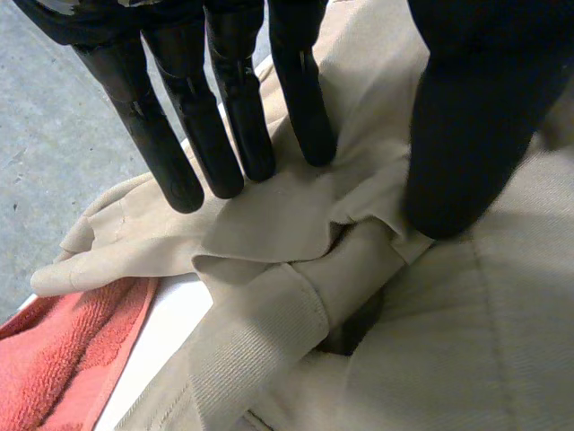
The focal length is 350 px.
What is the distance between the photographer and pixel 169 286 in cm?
21.6

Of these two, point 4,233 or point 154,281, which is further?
point 4,233

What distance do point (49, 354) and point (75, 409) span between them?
0.043 meters

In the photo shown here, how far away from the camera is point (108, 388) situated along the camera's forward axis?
177mm

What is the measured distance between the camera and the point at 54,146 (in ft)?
1.679

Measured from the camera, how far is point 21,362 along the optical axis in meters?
0.206

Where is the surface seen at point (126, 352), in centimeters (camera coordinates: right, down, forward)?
(-8.8, 7.2, 18.9)

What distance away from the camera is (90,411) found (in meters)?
0.170

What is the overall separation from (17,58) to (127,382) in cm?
51.7

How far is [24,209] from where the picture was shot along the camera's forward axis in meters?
0.501

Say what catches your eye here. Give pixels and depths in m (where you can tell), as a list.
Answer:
- tan shorts (269, 297)
- orange towel (62, 358): 0.203 m

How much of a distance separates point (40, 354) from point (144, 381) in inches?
3.43

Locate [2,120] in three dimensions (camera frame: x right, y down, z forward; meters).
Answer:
(-0.390, -0.133, 0.476)

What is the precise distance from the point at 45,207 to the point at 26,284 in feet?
0.379

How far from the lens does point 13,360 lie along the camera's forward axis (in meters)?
0.209

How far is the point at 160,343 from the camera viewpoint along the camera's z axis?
0.179m

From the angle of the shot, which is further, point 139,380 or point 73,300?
point 73,300

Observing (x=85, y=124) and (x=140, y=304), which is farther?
(x=85, y=124)
